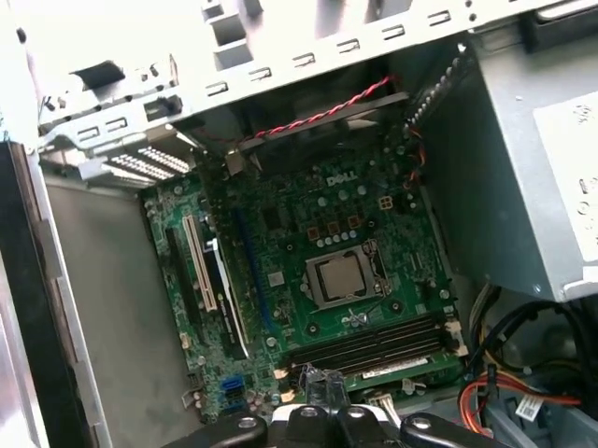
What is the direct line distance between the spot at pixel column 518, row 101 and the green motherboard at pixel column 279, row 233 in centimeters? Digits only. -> 20.8
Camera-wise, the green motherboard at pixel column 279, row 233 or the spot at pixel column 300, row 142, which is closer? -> spot at pixel column 300, row 142
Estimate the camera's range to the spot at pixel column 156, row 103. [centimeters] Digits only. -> 18.1
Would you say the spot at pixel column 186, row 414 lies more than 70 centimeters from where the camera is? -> No.
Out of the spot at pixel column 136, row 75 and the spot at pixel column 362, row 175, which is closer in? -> spot at pixel column 136, row 75
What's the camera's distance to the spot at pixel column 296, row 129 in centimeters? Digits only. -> 18.8
